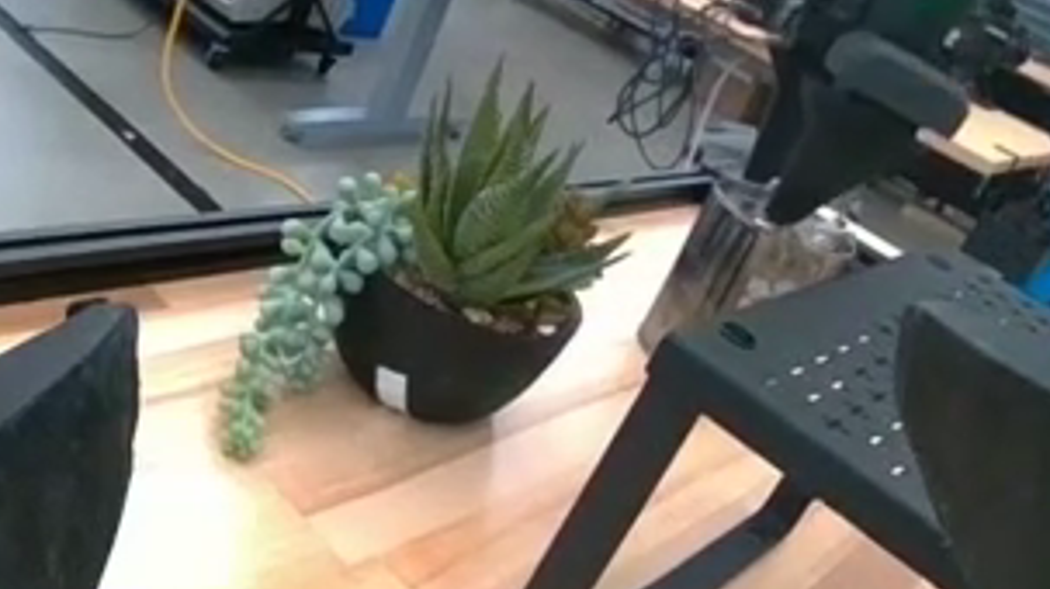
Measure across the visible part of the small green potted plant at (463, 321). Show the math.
Physical size ≈ 11.7 cm
Edge pixels: (420, 416), (543, 145)
Size in pixels = √((543 − 420)² + (416 − 145)²) = 298 px
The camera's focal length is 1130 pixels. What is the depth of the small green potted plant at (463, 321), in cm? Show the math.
Distance from the camera = focal length × physical size / size in pixels = 1130 × 11.7 / 298 = 44.4 cm
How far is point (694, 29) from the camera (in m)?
2.27
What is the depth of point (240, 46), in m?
3.40
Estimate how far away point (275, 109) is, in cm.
316.1
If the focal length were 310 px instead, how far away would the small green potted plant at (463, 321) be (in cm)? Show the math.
Distance from the camera = focal length × physical size / size in pixels = 310 × 11.7 / 298 = 12.2 cm
